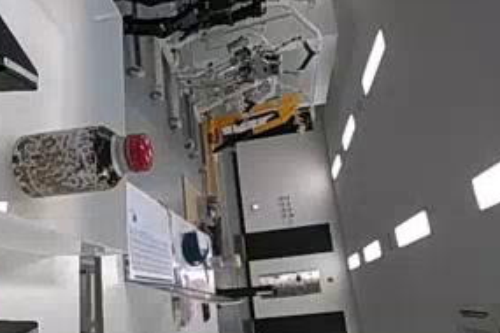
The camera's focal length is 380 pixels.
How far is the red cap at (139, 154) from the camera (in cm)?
36.9
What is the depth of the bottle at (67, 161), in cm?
35.8
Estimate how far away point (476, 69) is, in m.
2.875
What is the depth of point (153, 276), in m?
1.036
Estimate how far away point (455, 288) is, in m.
3.492
